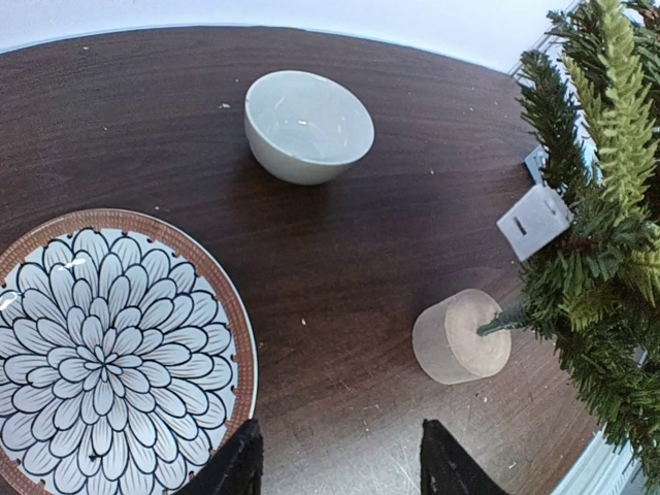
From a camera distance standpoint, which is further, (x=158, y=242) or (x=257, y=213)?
(x=257, y=213)

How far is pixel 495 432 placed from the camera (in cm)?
28.8

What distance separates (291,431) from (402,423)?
0.306ft

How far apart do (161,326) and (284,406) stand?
0.341 feet

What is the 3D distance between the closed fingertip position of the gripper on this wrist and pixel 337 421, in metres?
0.17

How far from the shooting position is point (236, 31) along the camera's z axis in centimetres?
39.4

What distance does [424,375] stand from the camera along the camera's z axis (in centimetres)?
28.7

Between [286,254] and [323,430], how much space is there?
0.471ft

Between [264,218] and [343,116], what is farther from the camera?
[343,116]

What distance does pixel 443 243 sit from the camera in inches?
14.23

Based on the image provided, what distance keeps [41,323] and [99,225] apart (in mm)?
82

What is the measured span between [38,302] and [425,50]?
699 millimetres

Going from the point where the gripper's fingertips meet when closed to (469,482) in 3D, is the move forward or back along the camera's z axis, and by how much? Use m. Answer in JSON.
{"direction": "back", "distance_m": 0.033}

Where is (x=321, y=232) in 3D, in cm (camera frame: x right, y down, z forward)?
(-1.6, -2.3, 30.7)

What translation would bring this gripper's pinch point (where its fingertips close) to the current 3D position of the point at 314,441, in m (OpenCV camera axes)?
(-0.020, 0.081, 0.137)

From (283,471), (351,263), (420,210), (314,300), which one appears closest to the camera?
(283,471)

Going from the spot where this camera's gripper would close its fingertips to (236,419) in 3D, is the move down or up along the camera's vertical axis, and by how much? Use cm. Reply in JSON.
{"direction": "down", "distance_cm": 4.4}

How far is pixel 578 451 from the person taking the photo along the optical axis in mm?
319

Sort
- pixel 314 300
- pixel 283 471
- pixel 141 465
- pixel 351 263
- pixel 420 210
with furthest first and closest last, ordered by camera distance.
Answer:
1. pixel 420 210
2. pixel 351 263
3. pixel 314 300
4. pixel 283 471
5. pixel 141 465

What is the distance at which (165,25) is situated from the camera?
0.35m

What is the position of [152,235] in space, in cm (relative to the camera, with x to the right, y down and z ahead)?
(-13.0, -1.6, 21.7)

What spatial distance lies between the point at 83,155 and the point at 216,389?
23.7cm

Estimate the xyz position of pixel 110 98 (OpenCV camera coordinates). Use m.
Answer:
(-0.235, -0.165, 0.278)

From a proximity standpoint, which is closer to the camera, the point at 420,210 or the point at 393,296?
the point at 393,296

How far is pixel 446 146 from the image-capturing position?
0.44 m

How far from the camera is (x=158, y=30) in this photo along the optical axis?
0.34 m

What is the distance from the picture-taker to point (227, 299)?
21.8 cm
